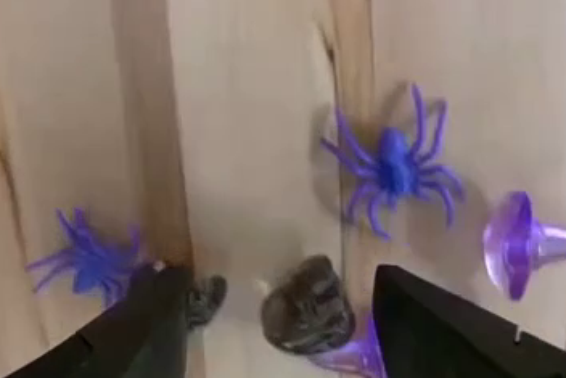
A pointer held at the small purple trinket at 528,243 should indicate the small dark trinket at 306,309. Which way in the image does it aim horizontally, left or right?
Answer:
Left
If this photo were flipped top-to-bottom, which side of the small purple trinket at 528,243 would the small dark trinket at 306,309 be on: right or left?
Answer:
Left
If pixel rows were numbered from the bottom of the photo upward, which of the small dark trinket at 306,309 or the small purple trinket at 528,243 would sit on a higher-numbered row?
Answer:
The small purple trinket
